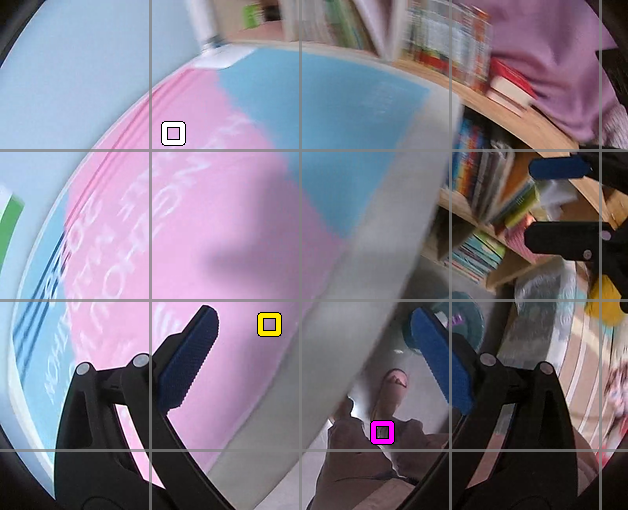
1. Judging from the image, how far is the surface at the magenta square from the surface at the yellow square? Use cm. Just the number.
73.1
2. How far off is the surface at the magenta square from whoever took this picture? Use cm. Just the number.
60.7
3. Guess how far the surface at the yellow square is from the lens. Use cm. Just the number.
20.8
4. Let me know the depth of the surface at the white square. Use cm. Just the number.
31.8
